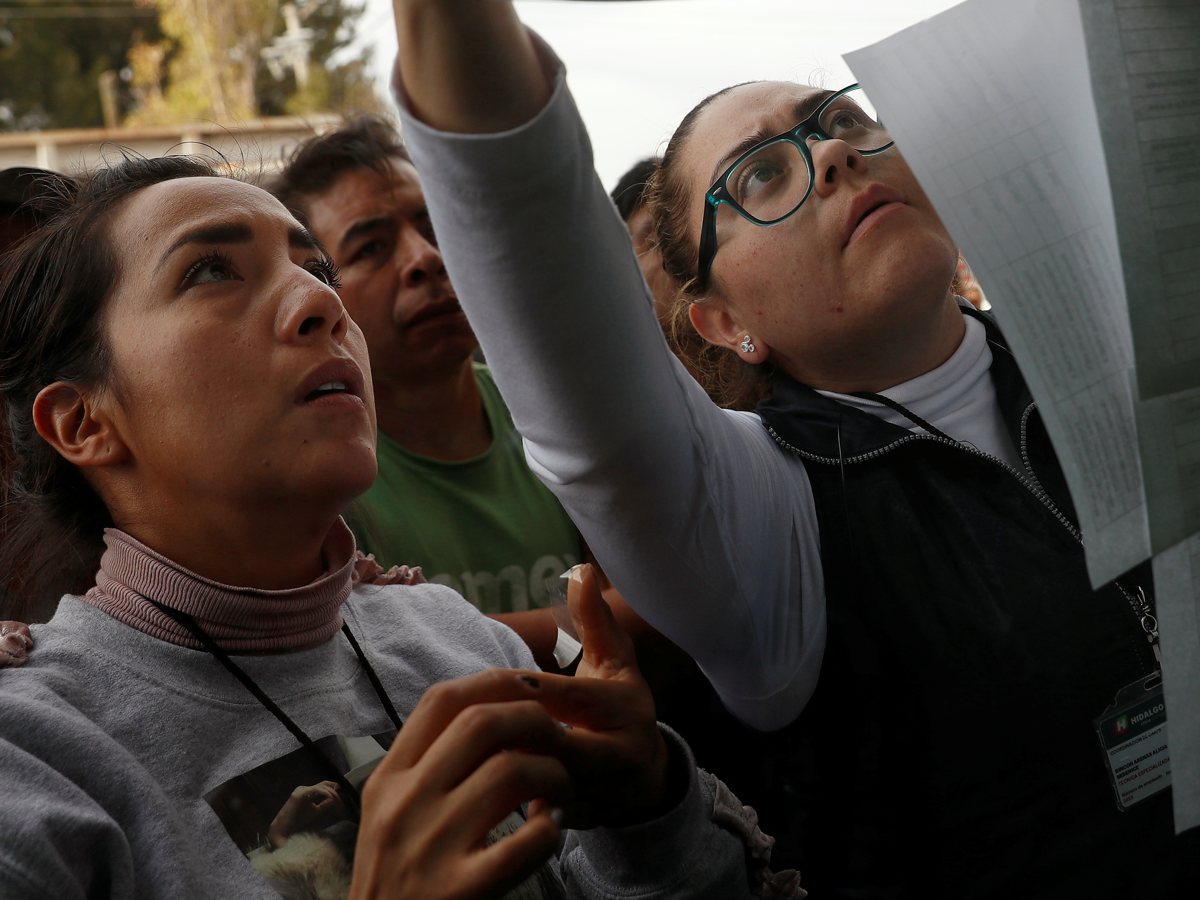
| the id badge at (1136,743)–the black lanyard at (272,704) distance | 18.2 inches. |
